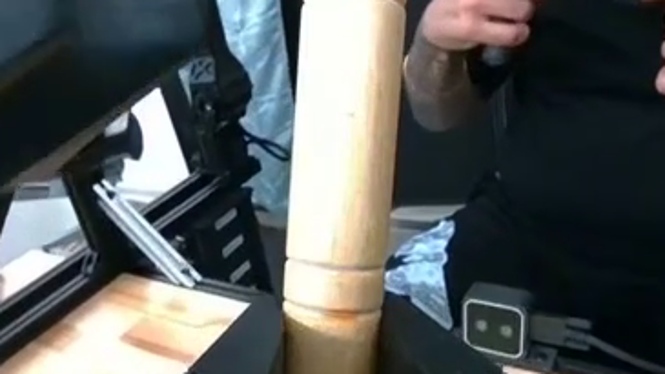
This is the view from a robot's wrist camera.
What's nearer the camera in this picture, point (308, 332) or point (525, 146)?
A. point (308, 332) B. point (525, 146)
A.
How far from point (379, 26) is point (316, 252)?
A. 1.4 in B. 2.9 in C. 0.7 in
A.
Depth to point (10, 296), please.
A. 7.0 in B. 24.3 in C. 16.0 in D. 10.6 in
B.
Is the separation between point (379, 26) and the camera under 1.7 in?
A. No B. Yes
A.
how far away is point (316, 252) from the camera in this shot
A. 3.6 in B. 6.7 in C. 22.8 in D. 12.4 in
A.
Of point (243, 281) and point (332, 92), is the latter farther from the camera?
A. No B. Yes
A.
